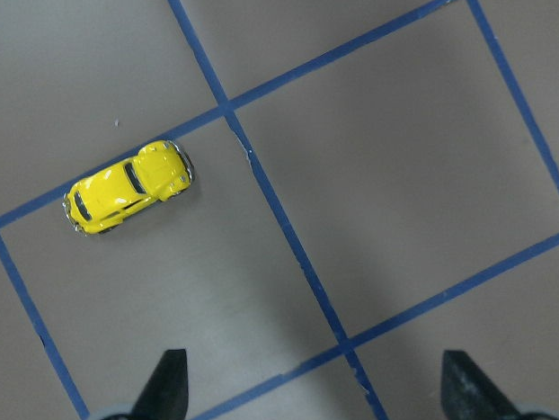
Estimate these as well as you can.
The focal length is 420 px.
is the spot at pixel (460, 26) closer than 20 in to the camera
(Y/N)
Y
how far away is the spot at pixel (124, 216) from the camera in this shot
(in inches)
14.6 in
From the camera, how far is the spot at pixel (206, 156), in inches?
15.0 in
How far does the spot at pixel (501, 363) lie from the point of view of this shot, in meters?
0.383 m
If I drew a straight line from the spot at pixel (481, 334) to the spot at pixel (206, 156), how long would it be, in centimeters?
30.2 cm
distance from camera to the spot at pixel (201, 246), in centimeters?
38.3 cm
